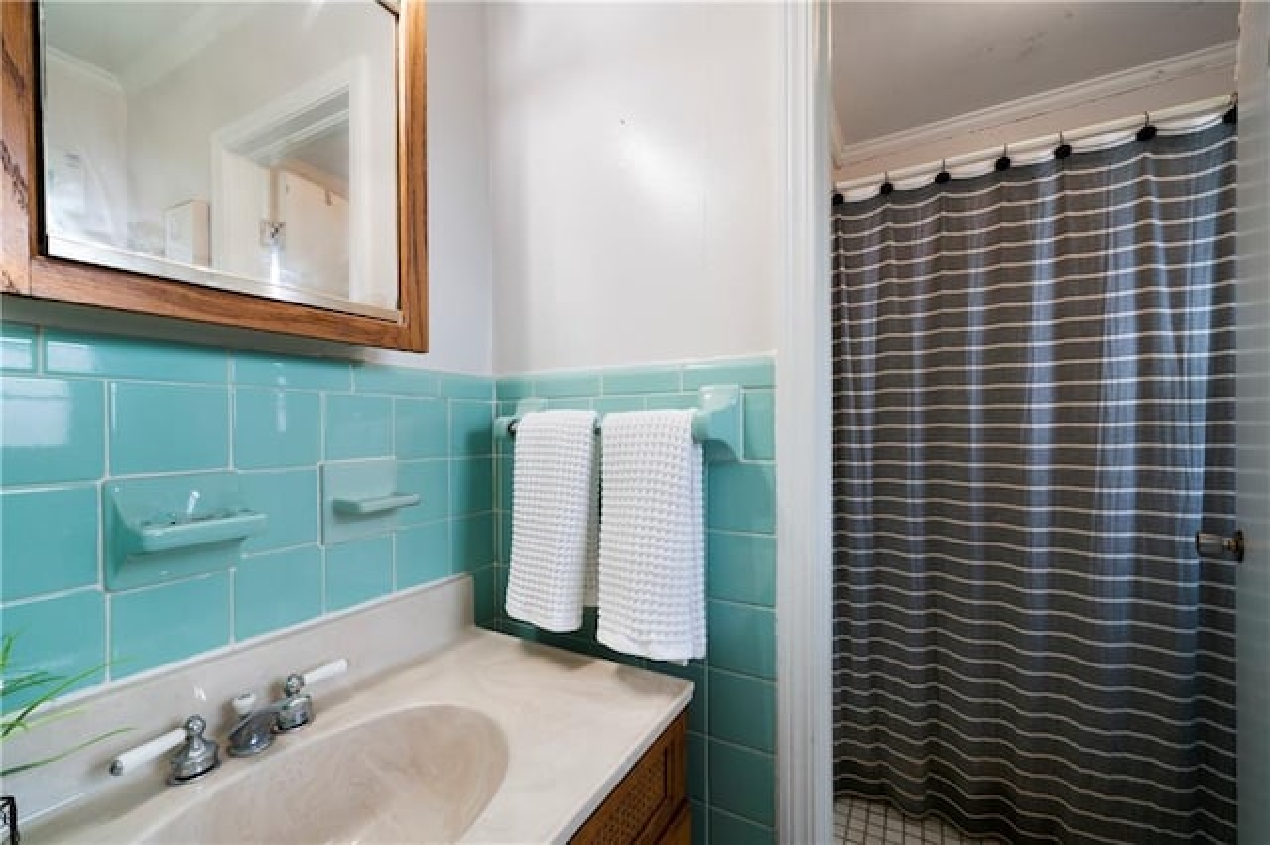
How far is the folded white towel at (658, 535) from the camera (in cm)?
69.7
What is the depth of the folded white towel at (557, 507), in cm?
78.4
